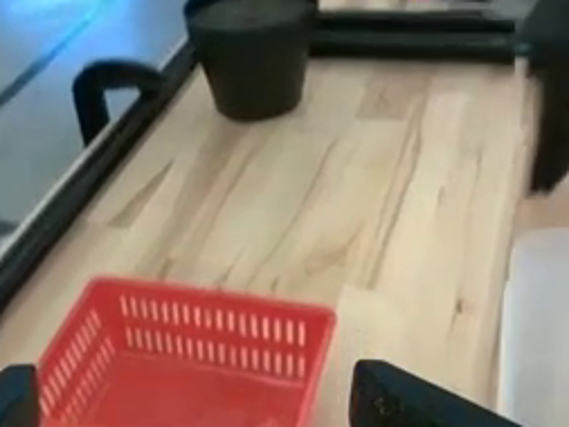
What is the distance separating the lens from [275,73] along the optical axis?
66.6 cm

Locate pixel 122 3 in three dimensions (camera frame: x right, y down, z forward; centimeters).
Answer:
(-73.9, -95.4, 330.4)

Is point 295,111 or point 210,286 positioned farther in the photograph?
point 295,111

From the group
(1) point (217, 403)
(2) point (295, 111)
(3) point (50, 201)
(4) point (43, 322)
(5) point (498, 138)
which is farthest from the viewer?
(2) point (295, 111)

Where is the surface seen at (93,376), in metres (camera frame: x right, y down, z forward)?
(-0.118, 0.101, 0.434)

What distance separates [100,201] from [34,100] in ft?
7.258

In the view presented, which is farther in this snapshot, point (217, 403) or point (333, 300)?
point (333, 300)

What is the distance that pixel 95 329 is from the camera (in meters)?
0.439

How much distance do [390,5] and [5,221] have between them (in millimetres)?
1517

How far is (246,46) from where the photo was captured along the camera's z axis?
63.8cm

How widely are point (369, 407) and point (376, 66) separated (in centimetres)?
68.9

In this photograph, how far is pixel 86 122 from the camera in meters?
0.746

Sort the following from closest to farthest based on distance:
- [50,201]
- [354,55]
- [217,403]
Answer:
[217,403] < [50,201] < [354,55]

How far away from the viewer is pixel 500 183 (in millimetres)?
600

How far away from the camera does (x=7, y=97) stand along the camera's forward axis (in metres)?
2.674

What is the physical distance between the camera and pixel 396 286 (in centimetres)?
51.3

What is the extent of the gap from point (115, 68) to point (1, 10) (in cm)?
302.9

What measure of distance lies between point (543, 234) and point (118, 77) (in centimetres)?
40.9

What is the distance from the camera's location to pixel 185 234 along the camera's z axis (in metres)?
0.569

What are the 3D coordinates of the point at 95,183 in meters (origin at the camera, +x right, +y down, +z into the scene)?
(-0.165, -0.027, 0.624)

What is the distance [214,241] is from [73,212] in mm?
127

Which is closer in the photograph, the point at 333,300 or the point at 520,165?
the point at 333,300

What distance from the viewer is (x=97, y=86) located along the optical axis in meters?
0.724
